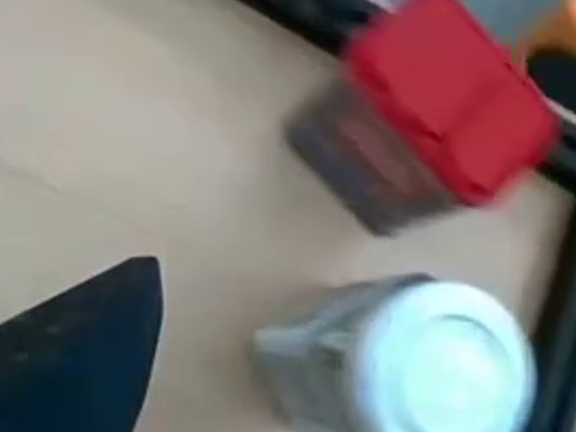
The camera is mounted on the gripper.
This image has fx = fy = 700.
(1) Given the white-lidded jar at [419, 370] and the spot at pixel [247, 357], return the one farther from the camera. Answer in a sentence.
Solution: Of the white-lidded jar at [419, 370] and the spot at pixel [247, 357], the one with the larger depth is the spot at pixel [247, 357].
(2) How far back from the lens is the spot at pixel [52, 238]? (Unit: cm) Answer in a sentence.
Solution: Looking through the camera, the spot at pixel [52, 238] is about 25.8cm away.
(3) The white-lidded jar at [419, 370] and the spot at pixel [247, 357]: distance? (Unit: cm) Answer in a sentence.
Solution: The 3D distance between the white-lidded jar at [419, 370] and the spot at pixel [247, 357] comes to 10.9cm.
